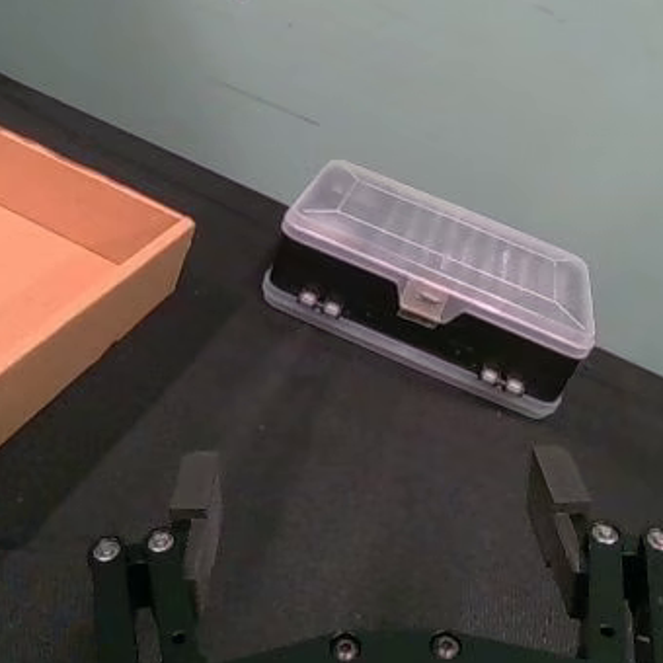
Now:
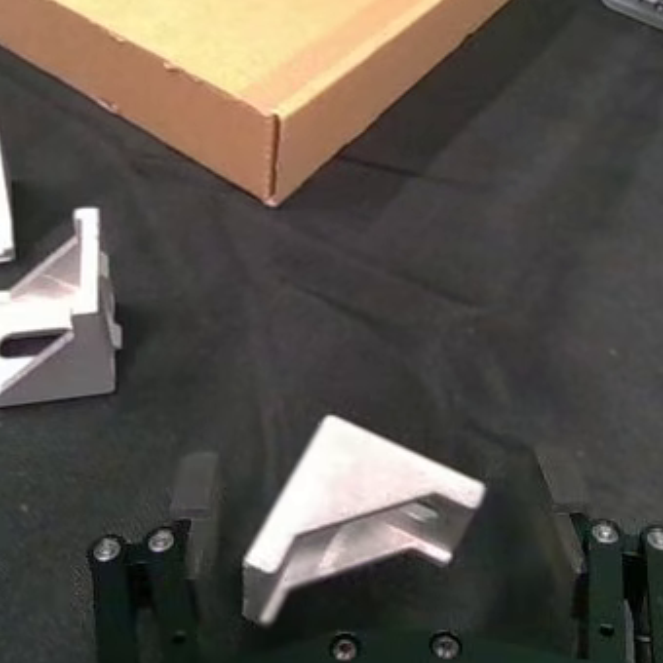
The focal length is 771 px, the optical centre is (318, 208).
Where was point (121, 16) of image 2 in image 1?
out of view
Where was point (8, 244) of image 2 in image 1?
out of view
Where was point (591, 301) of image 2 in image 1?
out of view
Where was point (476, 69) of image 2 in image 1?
[117, 387]
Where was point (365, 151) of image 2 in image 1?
out of view
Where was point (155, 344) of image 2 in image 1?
out of view
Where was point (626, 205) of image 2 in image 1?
[271, 561]
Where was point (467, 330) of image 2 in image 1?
out of view
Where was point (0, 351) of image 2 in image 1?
out of view
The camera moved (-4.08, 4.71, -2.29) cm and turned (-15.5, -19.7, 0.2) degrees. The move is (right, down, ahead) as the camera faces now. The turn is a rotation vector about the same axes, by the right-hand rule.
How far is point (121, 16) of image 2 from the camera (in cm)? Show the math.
In image 1: out of view, so can't triangulate
Depth ≈ 33.7 cm
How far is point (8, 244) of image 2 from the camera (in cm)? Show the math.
In image 1: out of view, so can't triangulate
Depth ≈ 23.8 cm
